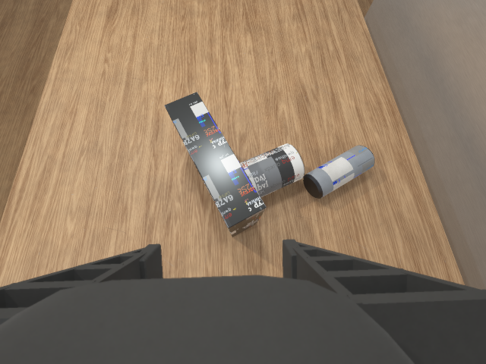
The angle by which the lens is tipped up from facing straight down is 19°.
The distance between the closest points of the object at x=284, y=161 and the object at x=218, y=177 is 0.009 metres.
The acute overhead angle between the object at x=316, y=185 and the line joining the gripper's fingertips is 28°.
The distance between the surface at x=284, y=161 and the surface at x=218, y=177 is 0.142 metres.
